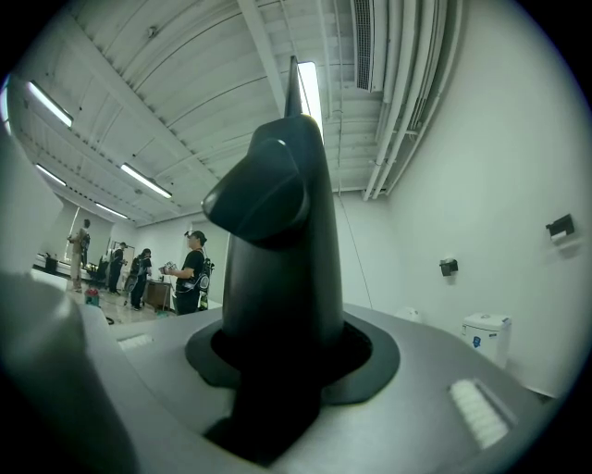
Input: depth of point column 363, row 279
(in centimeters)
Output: It's roughly 199.1cm from the lens.
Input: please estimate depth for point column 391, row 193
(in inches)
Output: Somewhere near 84.9in.
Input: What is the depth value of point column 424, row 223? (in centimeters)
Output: 139.4cm, roughly.
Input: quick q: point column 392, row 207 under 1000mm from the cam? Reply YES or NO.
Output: NO
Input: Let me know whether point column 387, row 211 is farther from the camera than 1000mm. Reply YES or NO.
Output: YES
